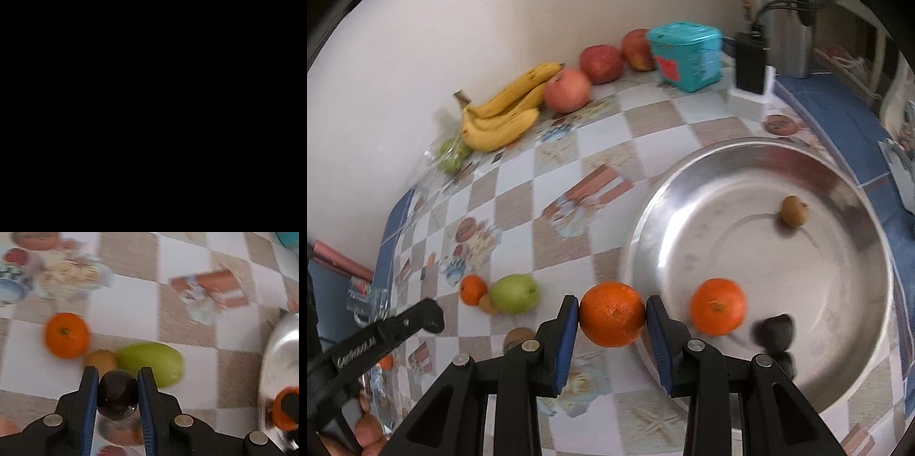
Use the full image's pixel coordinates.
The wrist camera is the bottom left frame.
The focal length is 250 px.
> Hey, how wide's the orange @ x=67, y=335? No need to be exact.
About 36mm, judging by the image.
